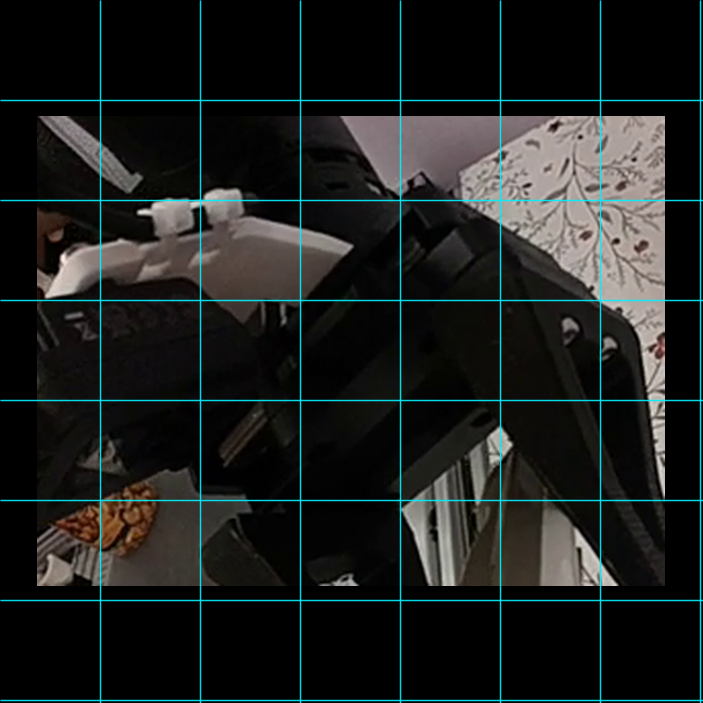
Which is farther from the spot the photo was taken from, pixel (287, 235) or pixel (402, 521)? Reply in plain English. Pixel (402, 521) is further.
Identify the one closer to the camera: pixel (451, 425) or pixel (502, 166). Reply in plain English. Pixel (451, 425) is closest.
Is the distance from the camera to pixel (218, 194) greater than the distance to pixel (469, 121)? no
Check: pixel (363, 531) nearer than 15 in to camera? yes
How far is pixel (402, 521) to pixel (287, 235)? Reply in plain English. It's about 3.9 in.
